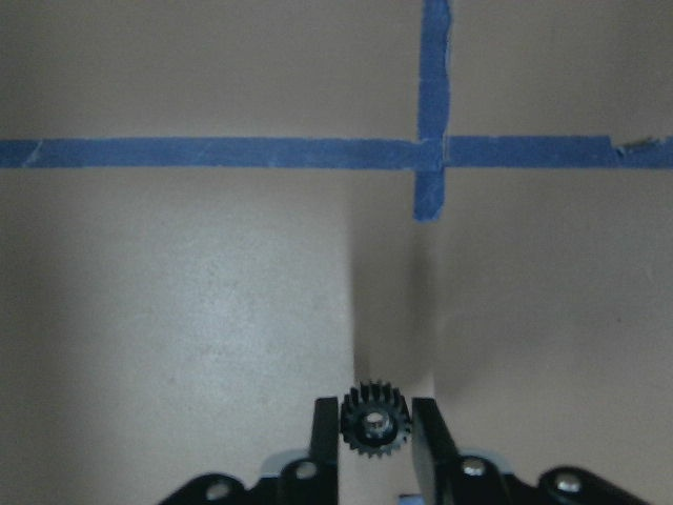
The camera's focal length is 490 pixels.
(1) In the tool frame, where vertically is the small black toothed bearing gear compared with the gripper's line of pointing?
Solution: Up 0.010 m
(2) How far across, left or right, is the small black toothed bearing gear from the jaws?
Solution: Left 0.001 m
